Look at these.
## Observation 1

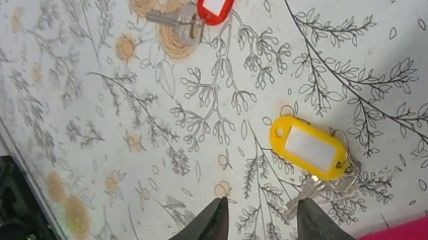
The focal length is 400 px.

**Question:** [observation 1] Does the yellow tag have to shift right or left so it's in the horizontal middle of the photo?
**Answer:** left

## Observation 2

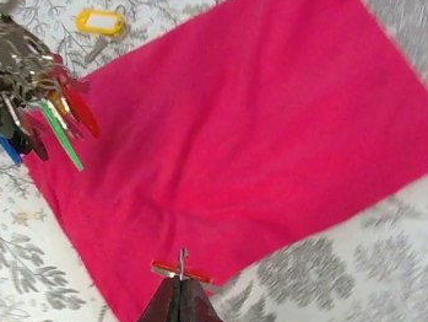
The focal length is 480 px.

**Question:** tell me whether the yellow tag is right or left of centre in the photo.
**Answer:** left

